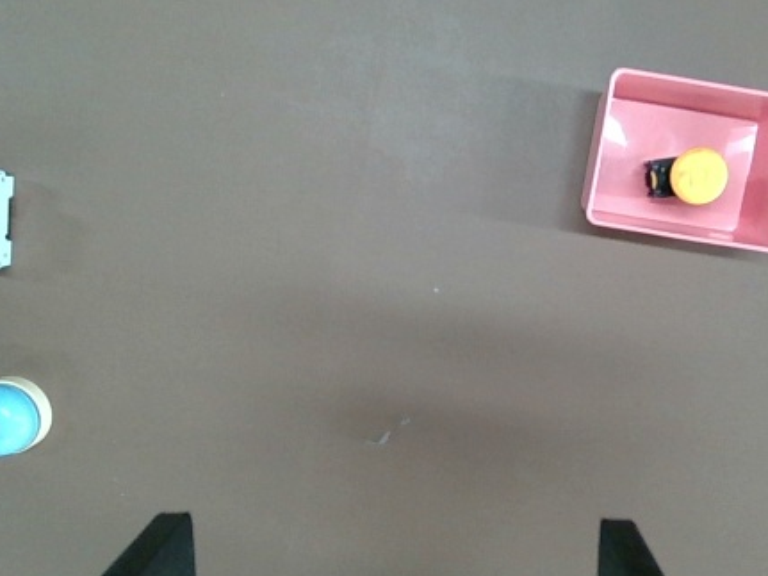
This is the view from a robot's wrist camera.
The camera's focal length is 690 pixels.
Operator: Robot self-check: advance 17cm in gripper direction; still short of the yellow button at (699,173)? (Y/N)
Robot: Y
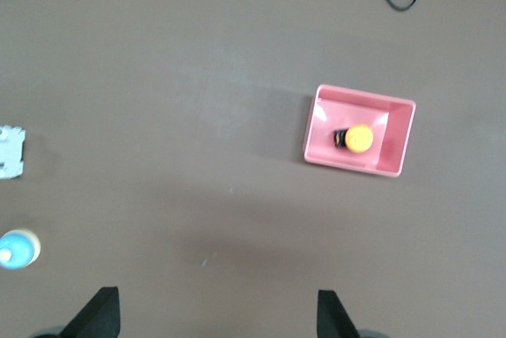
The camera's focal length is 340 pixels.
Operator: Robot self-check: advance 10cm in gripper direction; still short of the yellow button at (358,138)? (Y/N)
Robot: Y
